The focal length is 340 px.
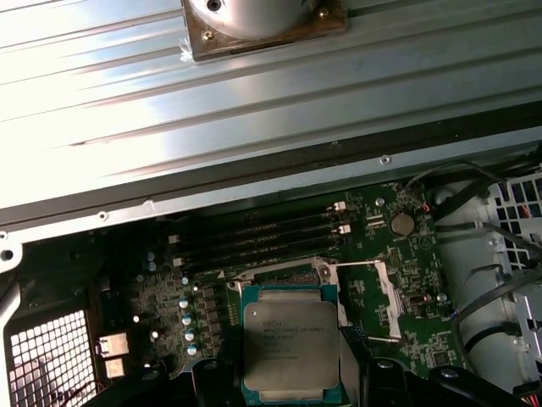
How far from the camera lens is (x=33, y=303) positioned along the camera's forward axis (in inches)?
7.69

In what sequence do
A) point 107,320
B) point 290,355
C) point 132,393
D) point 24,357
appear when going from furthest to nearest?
1. point 107,320
2. point 24,357
3. point 290,355
4. point 132,393

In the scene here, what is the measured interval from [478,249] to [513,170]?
7.9 cm

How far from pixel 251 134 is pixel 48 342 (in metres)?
0.230

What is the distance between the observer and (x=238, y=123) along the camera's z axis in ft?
1.057

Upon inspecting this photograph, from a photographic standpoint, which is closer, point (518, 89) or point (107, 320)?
point (107, 320)

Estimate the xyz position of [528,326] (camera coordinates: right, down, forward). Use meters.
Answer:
(0.172, 0.079, 0.221)

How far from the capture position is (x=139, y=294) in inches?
11.97

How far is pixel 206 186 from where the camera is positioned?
16.1 cm

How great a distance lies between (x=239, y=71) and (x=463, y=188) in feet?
0.797

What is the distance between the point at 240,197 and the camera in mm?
162

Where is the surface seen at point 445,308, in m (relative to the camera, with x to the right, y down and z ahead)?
(0.155, 0.089, 0.296)

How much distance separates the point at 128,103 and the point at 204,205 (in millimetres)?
222

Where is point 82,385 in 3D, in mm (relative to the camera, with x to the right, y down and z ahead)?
(-142, 134, 249)

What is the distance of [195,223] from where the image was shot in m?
0.308

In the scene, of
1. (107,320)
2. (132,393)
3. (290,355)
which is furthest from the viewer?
(107,320)

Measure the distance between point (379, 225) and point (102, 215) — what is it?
23.1 cm

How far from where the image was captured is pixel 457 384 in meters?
0.092

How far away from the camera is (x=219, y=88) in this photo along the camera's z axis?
0.325 m

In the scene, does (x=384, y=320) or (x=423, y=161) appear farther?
(x=384, y=320)

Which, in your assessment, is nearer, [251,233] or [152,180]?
[152,180]

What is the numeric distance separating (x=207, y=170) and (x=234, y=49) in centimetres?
20.9

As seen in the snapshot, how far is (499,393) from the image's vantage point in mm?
87
